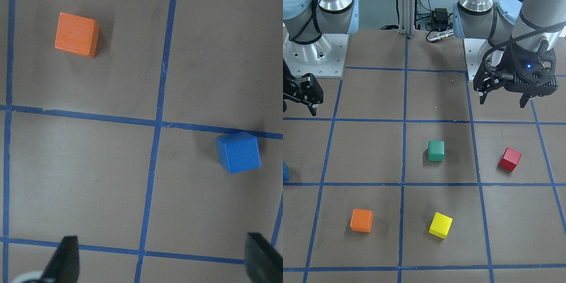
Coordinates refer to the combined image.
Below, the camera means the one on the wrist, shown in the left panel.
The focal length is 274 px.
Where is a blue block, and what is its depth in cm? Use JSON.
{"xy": [237, 152], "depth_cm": 41.4}
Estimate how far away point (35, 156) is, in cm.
46.3
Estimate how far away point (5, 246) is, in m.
0.495
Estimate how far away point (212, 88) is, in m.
0.445
